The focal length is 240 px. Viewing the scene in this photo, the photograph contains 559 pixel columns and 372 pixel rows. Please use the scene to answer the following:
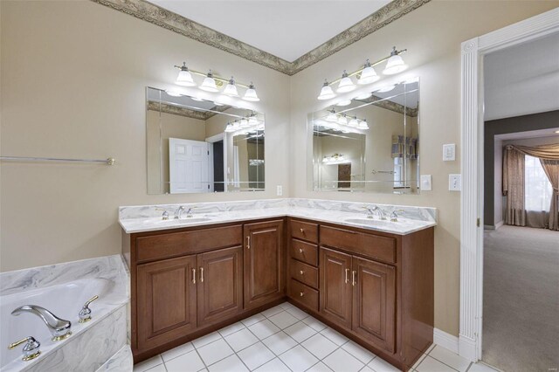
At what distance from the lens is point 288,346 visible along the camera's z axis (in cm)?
175

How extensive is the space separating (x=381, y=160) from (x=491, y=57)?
185cm

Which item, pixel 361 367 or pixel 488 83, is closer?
pixel 361 367

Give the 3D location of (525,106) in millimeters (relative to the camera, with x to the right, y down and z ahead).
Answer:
(4454, -1432, 4363)

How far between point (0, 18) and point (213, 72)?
4.68 feet

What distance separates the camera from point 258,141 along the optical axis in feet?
9.09

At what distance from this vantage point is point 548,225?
5.76 m

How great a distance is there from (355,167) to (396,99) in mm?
711

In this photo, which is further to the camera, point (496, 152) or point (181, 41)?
point (496, 152)

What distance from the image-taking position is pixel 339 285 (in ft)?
6.05

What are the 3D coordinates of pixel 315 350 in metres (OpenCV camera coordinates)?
(0.26, 1.17, 1.71)

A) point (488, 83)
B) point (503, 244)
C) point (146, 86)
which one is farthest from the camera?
point (503, 244)

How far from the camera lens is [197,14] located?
6.99 ft

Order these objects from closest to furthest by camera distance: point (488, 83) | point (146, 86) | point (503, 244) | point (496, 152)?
point (146, 86) → point (488, 83) → point (503, 244) → point (496, 152)

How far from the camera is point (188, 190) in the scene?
2271mm

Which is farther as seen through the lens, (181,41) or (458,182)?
(181,41)

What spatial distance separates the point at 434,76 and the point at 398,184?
2.82 ft

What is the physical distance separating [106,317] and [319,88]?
267cm

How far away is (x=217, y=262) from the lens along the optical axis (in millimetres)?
1890

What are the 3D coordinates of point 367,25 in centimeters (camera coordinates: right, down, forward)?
(80, -146, 220)

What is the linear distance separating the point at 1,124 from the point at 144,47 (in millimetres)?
1125

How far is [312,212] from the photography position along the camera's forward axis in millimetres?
2377

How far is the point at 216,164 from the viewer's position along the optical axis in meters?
2.46
